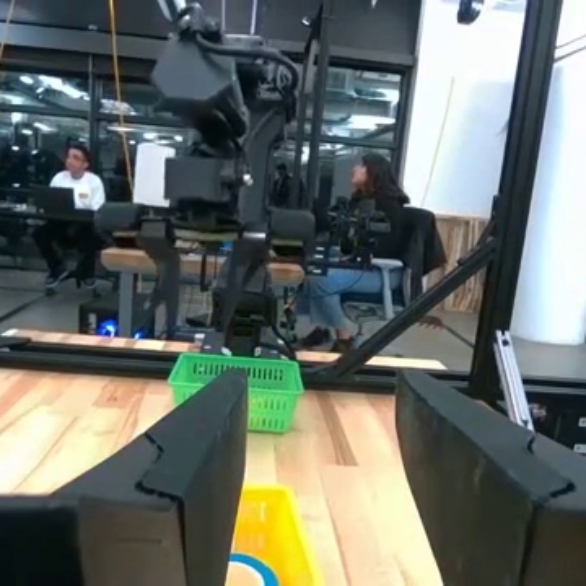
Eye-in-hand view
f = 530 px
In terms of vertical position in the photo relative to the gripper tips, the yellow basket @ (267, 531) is further down.
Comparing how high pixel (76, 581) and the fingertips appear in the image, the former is lower.
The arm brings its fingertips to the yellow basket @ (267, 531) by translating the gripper 0.7 inches left, 9.5 inches down and 8.3 inches forward.
